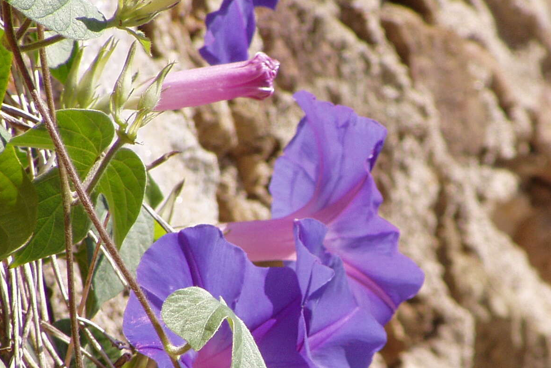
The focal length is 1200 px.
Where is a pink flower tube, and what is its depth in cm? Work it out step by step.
Position in the image: (219, 83)
Edges: (160, 95), (277, 70)
Size in pixels = √((277 - 160)² + (95 - 70)²) = 120 px
Actual size ≈ 3.5 cm
Distance = focal length · actual size / size in pixels = 1200 · 3.5 / 120 = 35.0 cm
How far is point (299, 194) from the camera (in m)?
0.388
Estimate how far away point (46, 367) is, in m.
0.333
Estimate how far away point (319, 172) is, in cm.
38.7
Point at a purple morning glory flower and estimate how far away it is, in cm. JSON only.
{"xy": [288, 347], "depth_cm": 32.8}
